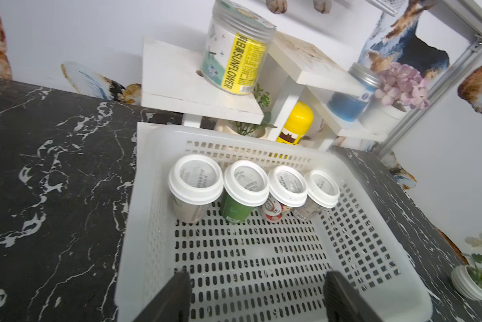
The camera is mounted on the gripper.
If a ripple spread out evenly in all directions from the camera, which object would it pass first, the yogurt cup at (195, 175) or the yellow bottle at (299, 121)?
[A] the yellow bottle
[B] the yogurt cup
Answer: B
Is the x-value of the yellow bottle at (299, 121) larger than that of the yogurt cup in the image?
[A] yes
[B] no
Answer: A
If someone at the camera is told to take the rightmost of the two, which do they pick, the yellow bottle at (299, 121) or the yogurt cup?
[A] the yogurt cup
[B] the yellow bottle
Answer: B
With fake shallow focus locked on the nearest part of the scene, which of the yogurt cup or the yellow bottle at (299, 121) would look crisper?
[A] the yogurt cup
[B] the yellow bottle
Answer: A
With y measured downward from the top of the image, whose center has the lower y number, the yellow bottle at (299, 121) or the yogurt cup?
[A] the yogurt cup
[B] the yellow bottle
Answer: B
